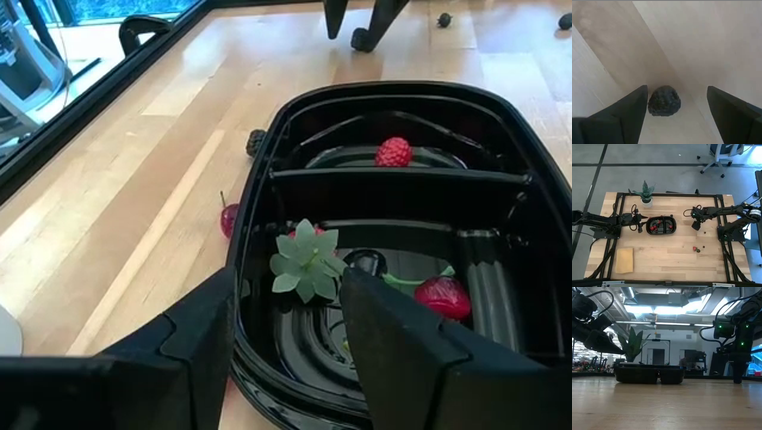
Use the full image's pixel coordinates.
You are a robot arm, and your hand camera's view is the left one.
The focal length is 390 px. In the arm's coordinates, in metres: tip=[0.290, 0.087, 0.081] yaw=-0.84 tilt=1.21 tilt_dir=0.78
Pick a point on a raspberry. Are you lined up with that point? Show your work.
Raspberry: at (392, 152)
Spot straight below the gripper: (307, 415)
Error right in the image ≈ 0.076 m
Error up in the image ≈ 0.164 m
Image right, in the arm's axes = (cos(yaw), sin(yaw)) = (cos(-0.84), sin(-0.84)) = (0.667, -0.745)
Image up, in the arm's axes = (-sin(yaw), cos(yaw)) = (0.745, 0.667)
Move = error right * image right + error up * image up = 0.076 * (0.667, -0.745) + 0.164 * (0.745, 0.667) = (0.173, 0.053) m
New position = tip + move = (0.290, 0.087) + (0.173, 0.053) = (0.463, 0.140) m
Length of the move = sqrt(0.173^2 + 0.053^2) = 0.181 m
Lined up (within 0.02 m)? 0.181 >= 0.02, so no
